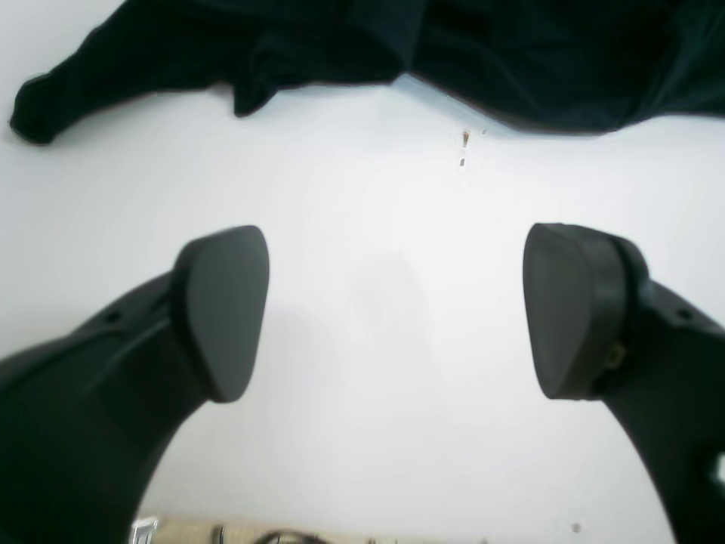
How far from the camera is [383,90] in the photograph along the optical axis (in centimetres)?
24.0

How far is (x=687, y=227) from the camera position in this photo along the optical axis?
17.9 centimetres

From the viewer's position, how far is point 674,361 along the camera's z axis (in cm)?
6.1

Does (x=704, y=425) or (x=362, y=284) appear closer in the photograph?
(x=704, y=425)

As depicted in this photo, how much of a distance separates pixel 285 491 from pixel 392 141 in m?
0.180

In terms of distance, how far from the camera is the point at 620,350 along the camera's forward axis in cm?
7.0

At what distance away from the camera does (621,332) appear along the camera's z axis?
0.068 metres

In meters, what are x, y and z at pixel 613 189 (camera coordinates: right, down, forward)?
(0.125, -0.041, 0.192)

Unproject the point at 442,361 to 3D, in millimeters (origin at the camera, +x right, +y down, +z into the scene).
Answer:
(37, 41, 185)

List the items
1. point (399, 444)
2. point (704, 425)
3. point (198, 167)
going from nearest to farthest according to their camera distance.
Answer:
1. point (704, 425)
2. point (399, 444)
3. point (198, 167)

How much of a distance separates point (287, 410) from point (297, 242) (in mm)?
83

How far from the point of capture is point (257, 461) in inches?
7.30

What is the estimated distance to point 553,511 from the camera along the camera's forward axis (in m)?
0.158

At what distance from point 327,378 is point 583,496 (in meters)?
0.119

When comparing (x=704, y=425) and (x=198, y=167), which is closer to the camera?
(x=704, y=425)

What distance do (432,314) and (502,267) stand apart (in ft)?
0.135

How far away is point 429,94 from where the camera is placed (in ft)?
0.764

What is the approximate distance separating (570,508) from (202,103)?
0.942ft

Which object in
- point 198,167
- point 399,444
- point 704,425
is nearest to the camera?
point 704,425

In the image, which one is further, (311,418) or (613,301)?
(311,418)

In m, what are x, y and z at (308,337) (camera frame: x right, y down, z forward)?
(-0.025, 0.031, 0.200)

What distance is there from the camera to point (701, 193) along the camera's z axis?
0.600ft

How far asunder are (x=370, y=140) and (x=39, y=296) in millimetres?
194
